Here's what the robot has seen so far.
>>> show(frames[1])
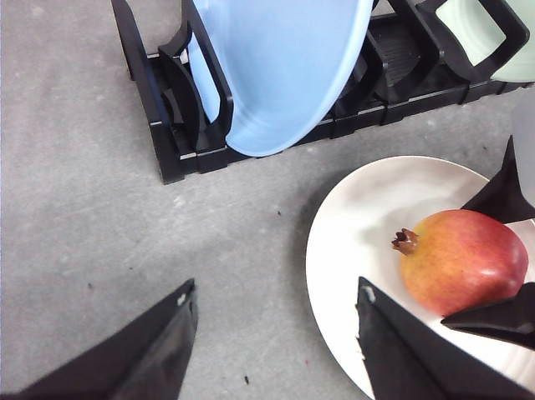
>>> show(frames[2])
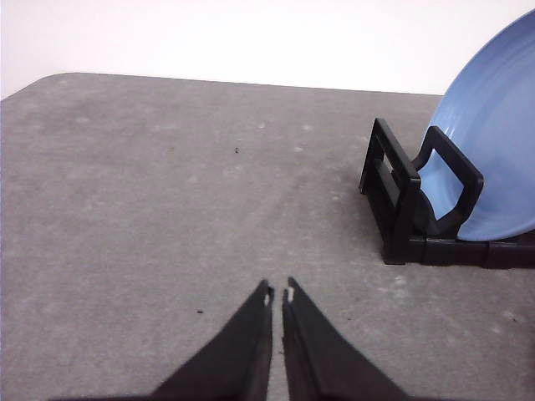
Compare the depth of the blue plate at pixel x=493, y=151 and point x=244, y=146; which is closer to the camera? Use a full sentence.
Between point x=244, y=146 and the blue plate at pixel x=493, y=151, the nearer to the camera turns out to be the blue plate at pixel x=493, y=151.
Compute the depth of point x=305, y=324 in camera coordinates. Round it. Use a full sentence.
As far as I can tell, point x=305, y=324 is 4 inches from the camera.
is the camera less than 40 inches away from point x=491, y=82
yep
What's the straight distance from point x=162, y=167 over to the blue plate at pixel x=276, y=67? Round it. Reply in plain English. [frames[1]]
Straight-line distance, point x=162, y=167 to the blue plate at pixel x=276, y=67: 4 inches.
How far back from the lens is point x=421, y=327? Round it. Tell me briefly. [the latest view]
Point x=421, y=327 sits 10 inches from the camera.
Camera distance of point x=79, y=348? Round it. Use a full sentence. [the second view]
Relative to the camera, point x=79, y=348 sits at a depth of 9 inches.
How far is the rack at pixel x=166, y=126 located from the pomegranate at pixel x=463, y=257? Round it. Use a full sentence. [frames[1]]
The rack at pixel x=166, y=126 and the pomegranate at pixel x=463, y=257 are 8 inches apart.
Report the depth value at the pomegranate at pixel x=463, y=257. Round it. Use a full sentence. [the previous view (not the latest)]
The pomegranate at pixel x=463, y=257 lies at roughly 9 inches from the camera.
